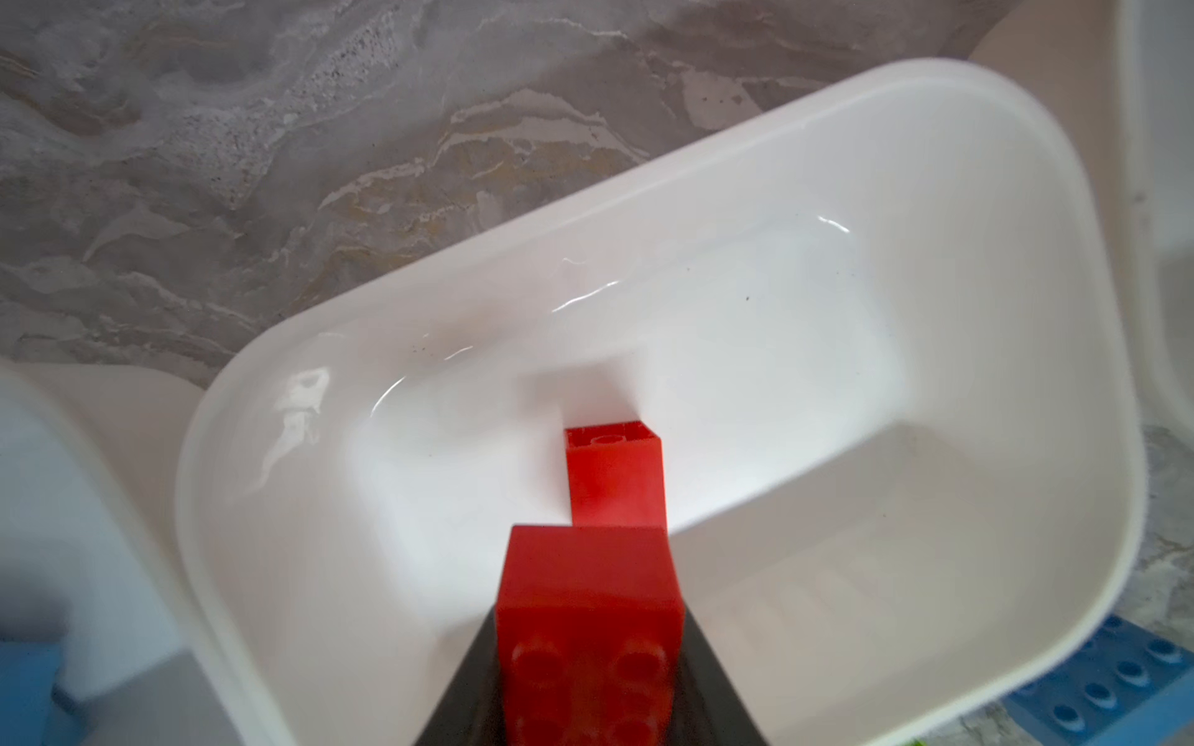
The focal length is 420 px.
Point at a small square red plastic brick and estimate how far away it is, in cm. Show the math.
Location: (591, 607)
Edge pixels: (497, 635), (681, 635)
Size in the image = 681 - 497 = 184 px
Real size: about 3.1 cm
Distance from the camera = focal length * real size / size in the image = 420 * 3.1 / 184 = 7.1 cm
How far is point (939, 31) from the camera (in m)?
0.162
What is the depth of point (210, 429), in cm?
9.3
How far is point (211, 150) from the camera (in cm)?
14.7
